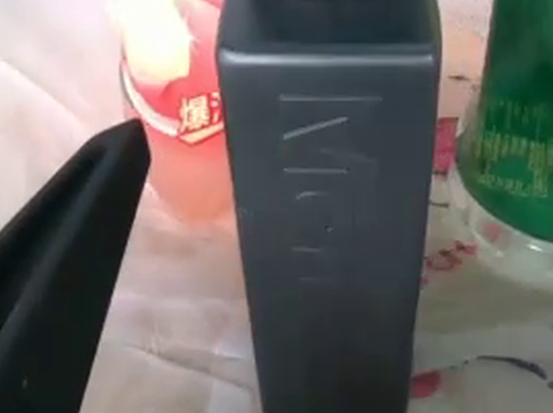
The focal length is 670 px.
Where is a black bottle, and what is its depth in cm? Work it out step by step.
Pixel: (332, 11)
Endpoints: (225, 116), (434, 116)
Span in the image = 434 - 225 = 209 px
Physical span ≈ 3.1 cm
Depth = focal length × physical span / span in the image = 670 × 3.1 / 209 = 9.9 cm
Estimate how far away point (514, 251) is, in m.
0.179
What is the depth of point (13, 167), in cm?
18.9
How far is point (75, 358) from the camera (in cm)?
8.9
